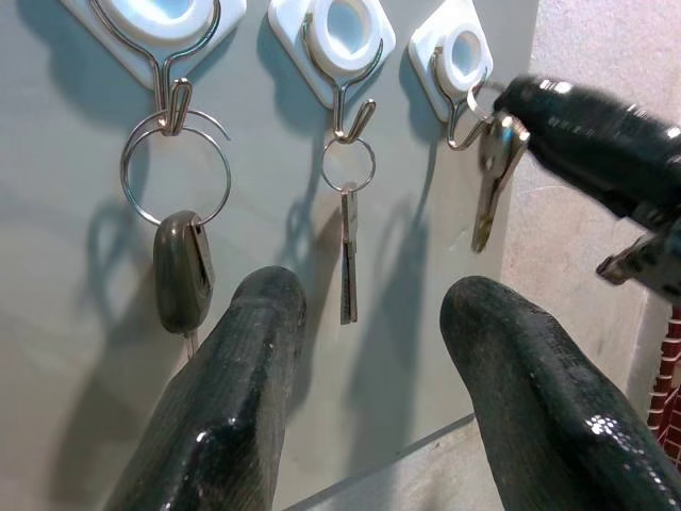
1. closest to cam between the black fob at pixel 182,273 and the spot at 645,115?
the black fob at pixel 182,273
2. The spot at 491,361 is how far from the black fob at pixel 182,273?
approximately 3 inches
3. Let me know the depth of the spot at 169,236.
approximately 4 inches
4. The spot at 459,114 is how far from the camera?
approximately 8 inches
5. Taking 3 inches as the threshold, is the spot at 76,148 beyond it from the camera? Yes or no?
yes
